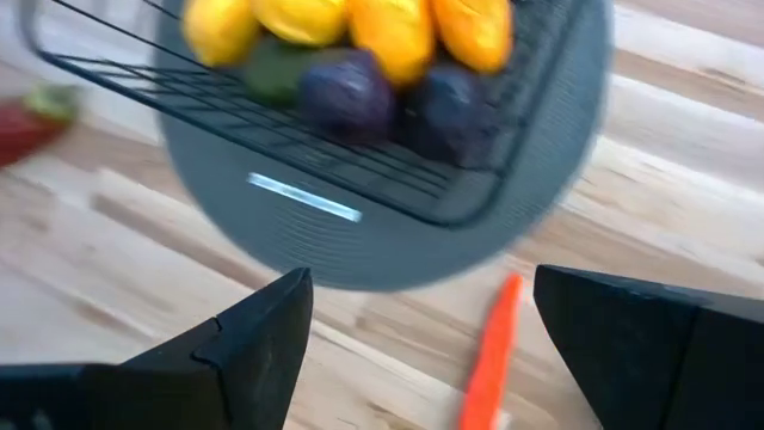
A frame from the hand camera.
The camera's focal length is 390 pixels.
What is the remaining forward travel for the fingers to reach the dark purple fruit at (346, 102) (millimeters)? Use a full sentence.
Only counting the approach direction, the dark purple fruit at (346, 102) is forward of the fingertip plane by 139 millimeters.
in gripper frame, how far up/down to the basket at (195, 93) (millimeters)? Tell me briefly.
You'd move 37 millimeters up.
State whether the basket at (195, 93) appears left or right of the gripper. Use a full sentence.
Aligning the TCP with the basket at (195, 93) requires a shift to the left.
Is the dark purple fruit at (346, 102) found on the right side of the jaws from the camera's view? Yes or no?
No.
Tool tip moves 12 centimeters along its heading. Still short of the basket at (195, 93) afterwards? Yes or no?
Yes.
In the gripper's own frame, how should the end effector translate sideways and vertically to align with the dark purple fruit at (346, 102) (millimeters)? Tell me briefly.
Move the gripper 35 millimeters left and 39 millimeters up.
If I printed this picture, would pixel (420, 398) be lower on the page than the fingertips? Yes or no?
Yes.
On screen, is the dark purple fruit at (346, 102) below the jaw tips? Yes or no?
No.
